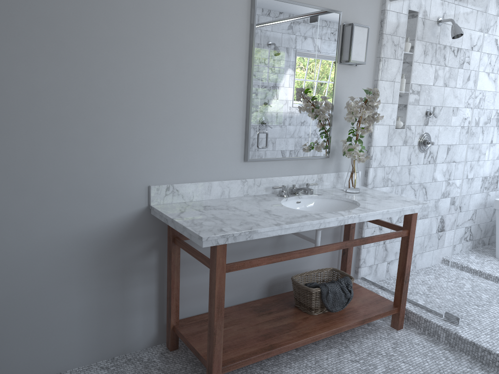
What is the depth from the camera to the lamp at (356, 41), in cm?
295.0
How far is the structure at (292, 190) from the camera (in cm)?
283.9
